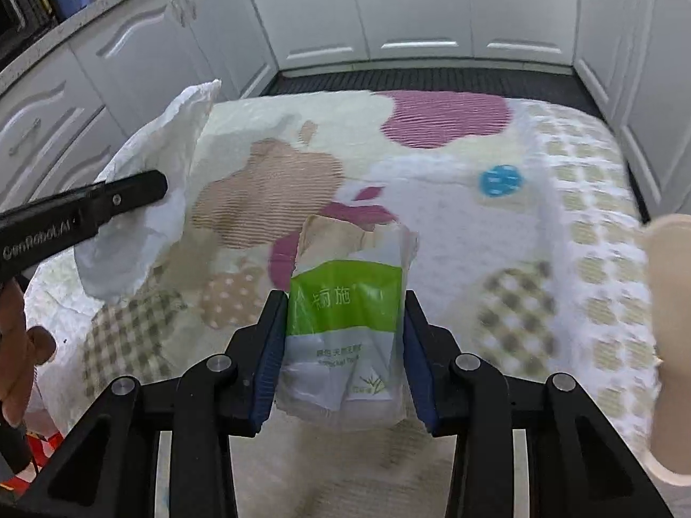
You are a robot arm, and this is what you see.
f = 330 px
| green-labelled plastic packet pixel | [348, 318] |
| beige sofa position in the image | beige sofa not visible |
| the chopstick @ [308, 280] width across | not in view |
